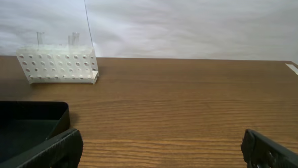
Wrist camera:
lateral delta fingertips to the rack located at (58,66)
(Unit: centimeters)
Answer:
Left by 28 centimeters.
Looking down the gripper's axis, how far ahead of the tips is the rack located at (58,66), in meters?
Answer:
Around 0.33 meters.
